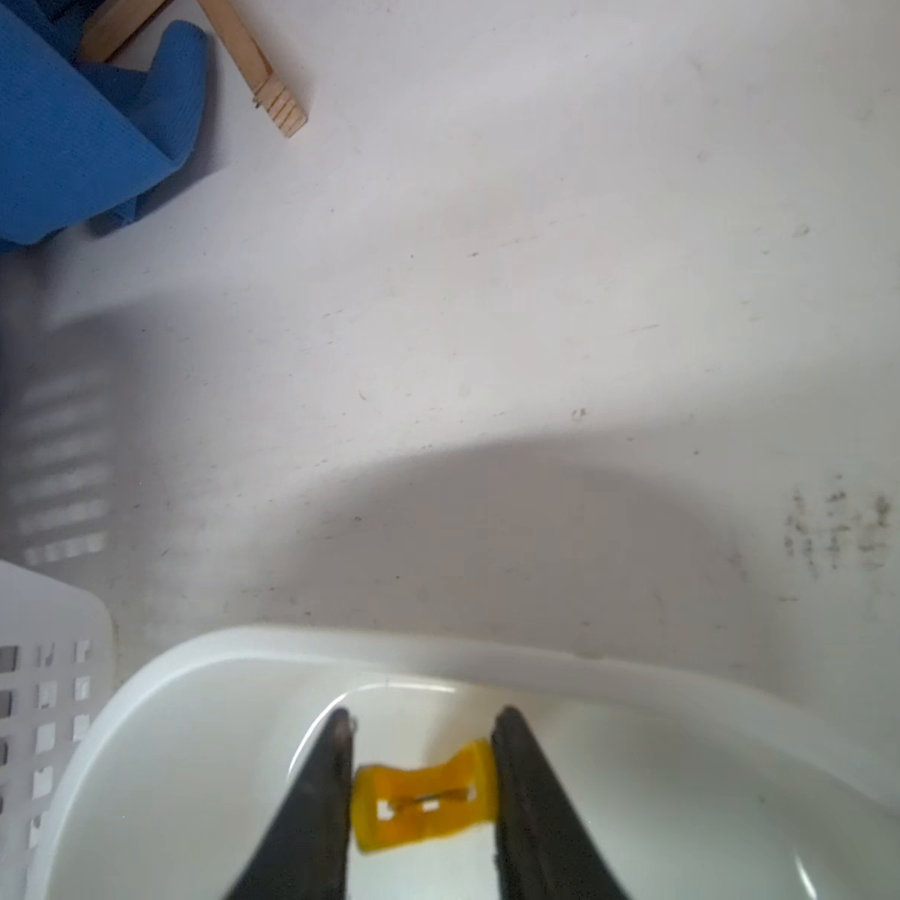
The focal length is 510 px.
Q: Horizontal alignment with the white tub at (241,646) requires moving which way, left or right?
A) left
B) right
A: A
